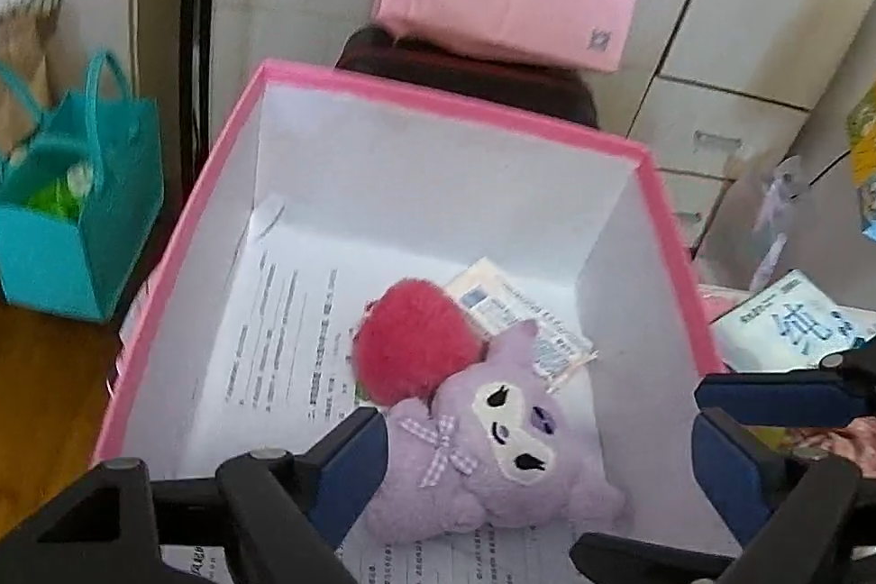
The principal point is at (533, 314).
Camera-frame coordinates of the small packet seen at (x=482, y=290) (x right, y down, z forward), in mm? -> (-26, 15, 357)
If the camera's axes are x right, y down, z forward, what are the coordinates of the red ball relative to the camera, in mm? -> (-52, 35, 305)
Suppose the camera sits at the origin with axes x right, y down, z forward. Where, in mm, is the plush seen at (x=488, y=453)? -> (-18, 79, 271)
